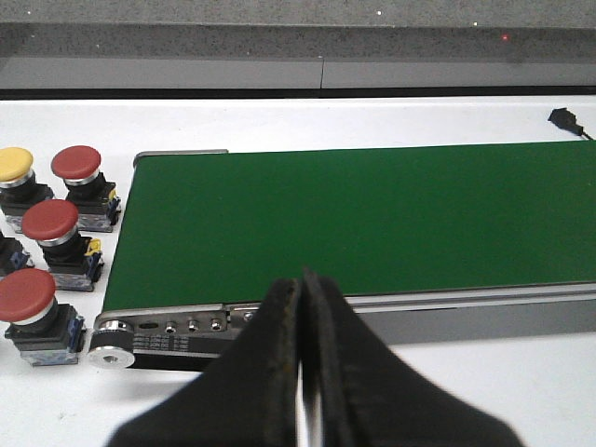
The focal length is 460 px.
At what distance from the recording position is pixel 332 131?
537mm

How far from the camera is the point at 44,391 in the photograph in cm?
32.1

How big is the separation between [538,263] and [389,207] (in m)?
0.111

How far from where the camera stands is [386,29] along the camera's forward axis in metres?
0.520

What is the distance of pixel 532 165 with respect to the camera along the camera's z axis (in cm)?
39.8

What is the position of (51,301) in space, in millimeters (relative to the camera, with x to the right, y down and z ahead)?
(-158, 63, 295)

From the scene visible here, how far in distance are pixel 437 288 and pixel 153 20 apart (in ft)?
1.343

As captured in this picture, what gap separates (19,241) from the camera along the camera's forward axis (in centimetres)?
36.9

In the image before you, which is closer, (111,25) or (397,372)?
(397,372)

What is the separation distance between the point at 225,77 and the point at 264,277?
1.081ft

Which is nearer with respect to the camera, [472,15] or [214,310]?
[214,310]

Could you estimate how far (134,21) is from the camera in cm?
49.8

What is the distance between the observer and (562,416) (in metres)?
0.317

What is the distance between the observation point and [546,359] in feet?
1.135

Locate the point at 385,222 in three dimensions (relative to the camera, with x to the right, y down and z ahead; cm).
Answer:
(6.6, 1.5, 34.7)

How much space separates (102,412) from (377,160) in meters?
0.282

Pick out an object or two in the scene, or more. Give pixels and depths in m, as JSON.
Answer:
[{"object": "small black plug", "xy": [566, 119], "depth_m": 0.552}]

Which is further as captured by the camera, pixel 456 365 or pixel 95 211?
pixel 95 211
